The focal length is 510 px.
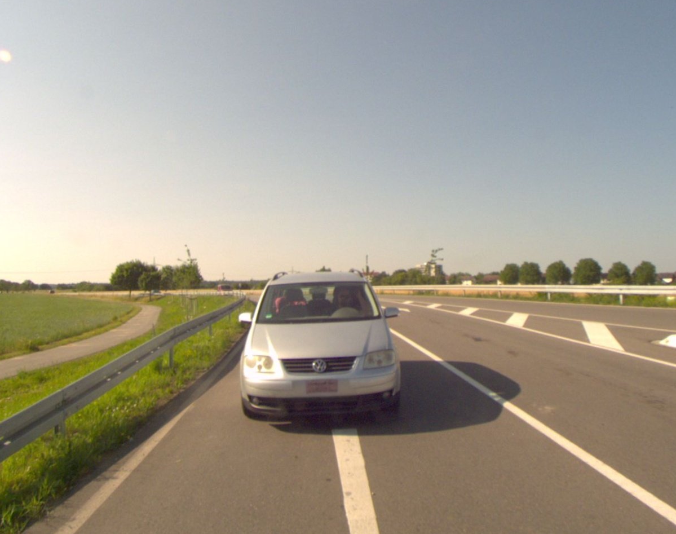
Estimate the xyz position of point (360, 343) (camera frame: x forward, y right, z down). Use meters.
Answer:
(5.68, 0.26, 0.85)

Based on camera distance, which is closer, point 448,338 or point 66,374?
point 448,338

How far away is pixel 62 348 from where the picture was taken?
25285 millimetres

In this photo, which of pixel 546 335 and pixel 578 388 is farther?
pixel 546 335

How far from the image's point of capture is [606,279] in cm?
4235

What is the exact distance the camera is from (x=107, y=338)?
101 feet

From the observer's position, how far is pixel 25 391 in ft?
42.1

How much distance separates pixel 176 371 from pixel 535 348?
7203mm

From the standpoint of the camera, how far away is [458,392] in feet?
23.2

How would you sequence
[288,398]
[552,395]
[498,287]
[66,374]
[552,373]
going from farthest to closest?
[498,287] → [66,374] → [552,373] → [552,395] → [288,398]

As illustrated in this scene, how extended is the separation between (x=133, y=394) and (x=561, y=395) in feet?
19.4

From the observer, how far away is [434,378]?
26.6ft

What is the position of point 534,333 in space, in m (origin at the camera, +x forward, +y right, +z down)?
(13.02, 4.99, 1.69)

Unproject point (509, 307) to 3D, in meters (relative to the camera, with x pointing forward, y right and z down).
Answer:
(22.15, 7.40, 1.73)

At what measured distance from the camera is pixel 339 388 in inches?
199

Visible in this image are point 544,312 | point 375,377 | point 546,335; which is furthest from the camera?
point 544,312

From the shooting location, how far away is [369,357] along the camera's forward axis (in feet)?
17.2

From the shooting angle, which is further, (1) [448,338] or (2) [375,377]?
(1) [448,338]

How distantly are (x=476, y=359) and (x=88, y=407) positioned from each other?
268 inches

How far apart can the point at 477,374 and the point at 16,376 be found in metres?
13.3

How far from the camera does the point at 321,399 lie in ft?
16.3

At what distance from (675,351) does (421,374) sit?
16.6 ft

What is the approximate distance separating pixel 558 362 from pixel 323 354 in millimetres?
5534
